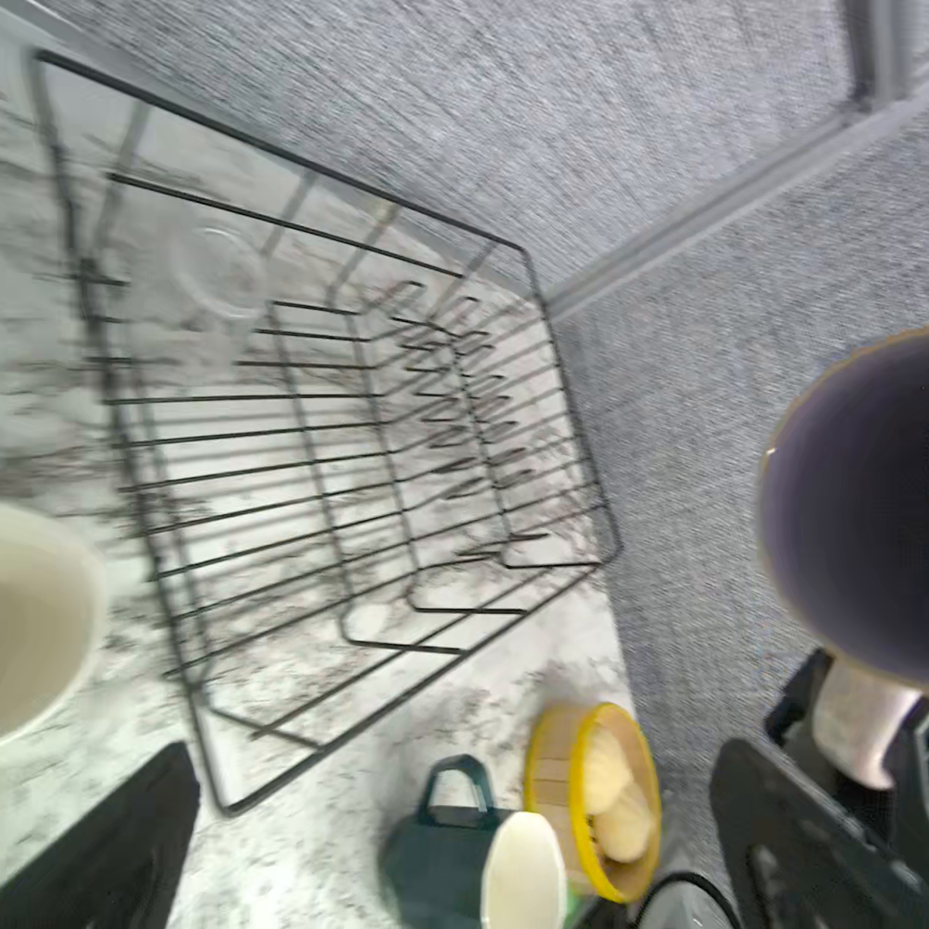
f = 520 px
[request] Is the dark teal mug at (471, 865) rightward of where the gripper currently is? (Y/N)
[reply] Y
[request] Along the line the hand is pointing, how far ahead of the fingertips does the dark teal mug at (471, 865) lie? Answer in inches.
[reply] about 5 in
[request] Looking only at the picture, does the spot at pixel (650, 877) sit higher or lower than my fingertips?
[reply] lower
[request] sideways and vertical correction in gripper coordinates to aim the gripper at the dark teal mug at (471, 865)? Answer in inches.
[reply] 1 in to the right / 10 in down
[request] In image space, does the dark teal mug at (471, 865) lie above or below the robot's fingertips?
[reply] below
